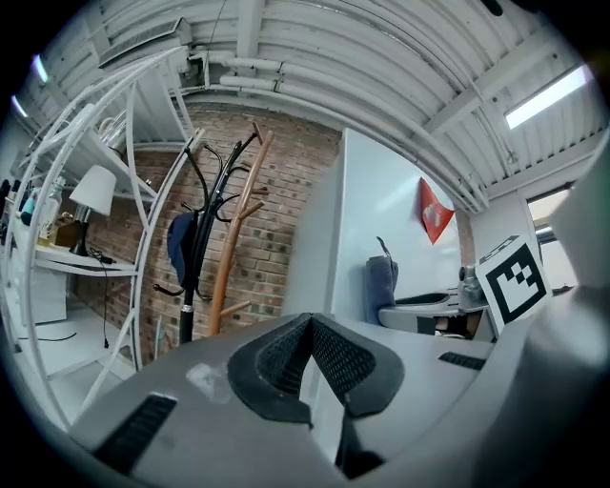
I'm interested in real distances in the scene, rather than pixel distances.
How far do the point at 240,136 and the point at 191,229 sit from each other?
2.837 ft

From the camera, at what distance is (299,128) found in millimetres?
1048

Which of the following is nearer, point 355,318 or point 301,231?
point 355,318

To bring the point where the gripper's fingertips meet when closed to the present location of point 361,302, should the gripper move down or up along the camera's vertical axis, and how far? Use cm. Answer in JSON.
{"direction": "down", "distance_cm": 3.8}

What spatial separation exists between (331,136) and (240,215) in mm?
1213

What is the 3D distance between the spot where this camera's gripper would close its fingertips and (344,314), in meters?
0.111

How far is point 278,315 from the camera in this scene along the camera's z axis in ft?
2.441

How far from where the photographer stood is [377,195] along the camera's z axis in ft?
0.861

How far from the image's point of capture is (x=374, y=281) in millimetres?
181

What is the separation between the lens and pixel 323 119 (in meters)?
1.112

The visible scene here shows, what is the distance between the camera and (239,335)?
7.1cm

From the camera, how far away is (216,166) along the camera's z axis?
79.4cm

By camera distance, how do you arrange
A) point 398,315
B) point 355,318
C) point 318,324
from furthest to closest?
point 355,318 > point 398,315 > point 318,324

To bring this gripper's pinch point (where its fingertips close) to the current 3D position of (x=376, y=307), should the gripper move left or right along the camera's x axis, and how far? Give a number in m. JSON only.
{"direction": "right", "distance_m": 0.082}

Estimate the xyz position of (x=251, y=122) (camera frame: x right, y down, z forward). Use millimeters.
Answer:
(-473, -997, 932)

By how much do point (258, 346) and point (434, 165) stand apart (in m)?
2.116

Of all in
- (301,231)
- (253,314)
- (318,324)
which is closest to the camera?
(318,324)

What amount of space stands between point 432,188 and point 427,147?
1.562m

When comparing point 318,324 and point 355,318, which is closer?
point 318,324

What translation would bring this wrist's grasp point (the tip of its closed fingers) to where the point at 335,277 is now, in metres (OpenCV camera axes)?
(0.030, -0.004, 0.098)

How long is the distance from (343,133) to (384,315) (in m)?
0.376

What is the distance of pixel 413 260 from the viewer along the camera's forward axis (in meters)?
0.261

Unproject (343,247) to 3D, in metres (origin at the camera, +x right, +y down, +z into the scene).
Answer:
(0.053, 0.005, 0.219)

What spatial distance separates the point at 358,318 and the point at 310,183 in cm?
92.3

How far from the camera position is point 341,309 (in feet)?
0.653

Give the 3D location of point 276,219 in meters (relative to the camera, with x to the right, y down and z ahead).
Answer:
(-0.191, -0.145, 0.841)

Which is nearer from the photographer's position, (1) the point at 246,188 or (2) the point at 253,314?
(1) the point at 246,188
